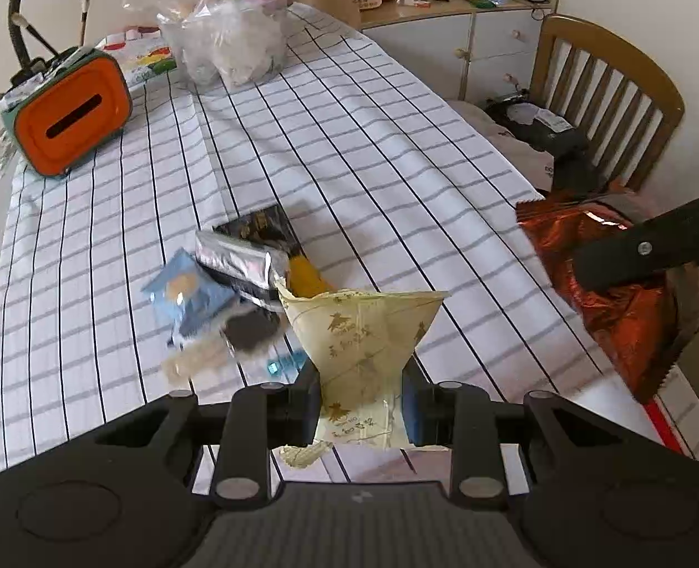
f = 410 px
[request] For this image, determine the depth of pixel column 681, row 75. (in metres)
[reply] About 0.593 metres from the camera.
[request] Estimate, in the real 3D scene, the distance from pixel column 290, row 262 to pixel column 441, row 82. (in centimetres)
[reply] They're about 73.5 centimetres apart.
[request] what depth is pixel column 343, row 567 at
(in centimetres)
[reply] 4.6 centimetres, roughly.
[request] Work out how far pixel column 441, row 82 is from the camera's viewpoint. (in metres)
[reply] Roughly 0.890 metres from the viewpoint.
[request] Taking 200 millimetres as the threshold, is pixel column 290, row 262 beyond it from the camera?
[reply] yes
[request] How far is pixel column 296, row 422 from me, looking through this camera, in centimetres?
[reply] 10.0 centimetres.
